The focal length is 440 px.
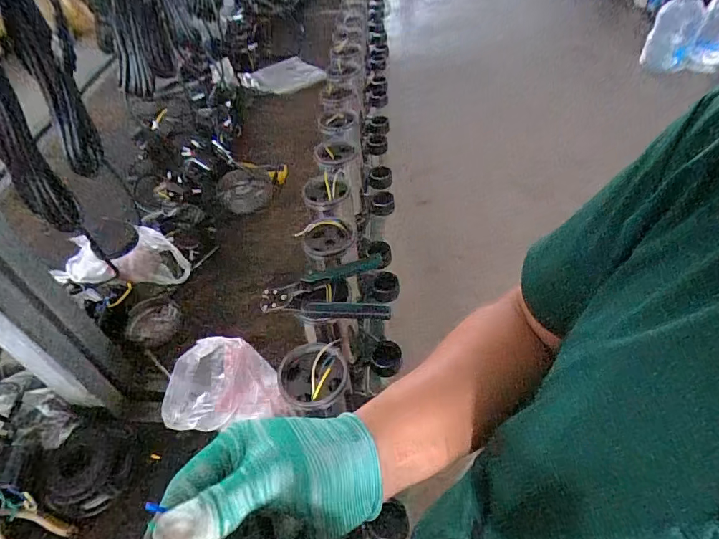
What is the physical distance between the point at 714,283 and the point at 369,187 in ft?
2.809

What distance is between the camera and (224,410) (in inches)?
23.84

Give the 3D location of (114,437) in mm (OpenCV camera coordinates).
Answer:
(-374, 257, 674)

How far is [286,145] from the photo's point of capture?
142.7cm

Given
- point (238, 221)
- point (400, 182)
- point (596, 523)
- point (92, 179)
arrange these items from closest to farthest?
1. point (596, 523)
2. point (92, 179)
3. point (238, 221)
4. point (400, 182)

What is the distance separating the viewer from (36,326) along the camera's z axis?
0.558m

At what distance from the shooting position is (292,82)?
1448mm

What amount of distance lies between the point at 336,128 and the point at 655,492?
2.781 feet

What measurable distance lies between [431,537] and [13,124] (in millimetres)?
649

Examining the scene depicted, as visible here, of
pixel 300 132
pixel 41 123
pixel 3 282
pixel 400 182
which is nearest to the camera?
pixel 3 282

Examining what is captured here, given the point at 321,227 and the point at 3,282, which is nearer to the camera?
the point at 3,282

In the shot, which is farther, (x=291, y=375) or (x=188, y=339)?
(x=188, y=339)

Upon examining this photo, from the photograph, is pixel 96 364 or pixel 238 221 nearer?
pixel 96 364

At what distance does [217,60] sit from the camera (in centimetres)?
116.1

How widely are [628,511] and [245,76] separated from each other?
135.7 cm

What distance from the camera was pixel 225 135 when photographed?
1266 millimetres

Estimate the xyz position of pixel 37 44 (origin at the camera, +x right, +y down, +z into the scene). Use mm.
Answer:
(-377, -264, 516)

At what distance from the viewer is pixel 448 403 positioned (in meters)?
0.349

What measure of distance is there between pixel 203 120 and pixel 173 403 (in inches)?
33.23

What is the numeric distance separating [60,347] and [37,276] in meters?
0.104

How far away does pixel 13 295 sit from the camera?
52.3cm

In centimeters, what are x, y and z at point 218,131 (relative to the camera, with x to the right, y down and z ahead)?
(-39.3, -38.3, 122.4)

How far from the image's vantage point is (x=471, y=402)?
1.153ft
